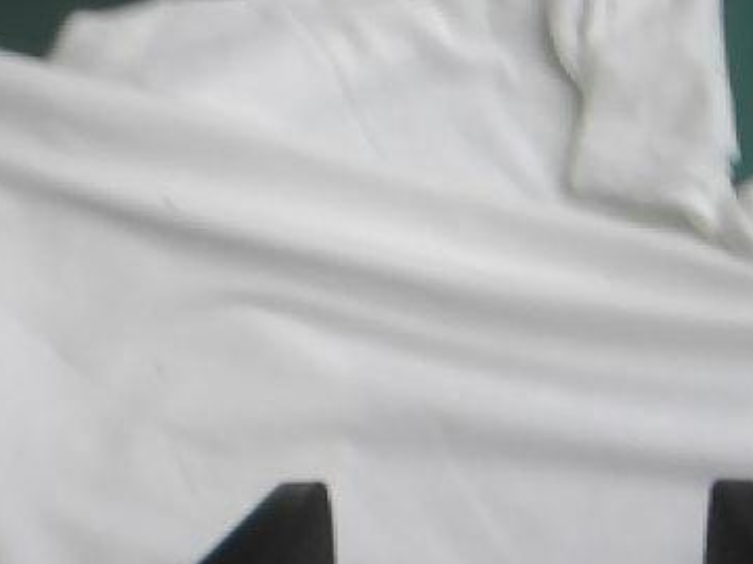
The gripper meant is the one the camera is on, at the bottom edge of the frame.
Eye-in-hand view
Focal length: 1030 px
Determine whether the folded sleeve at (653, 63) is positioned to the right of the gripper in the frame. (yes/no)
Yes
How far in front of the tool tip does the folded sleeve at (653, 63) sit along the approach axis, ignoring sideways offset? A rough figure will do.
It's 0.35 meters.
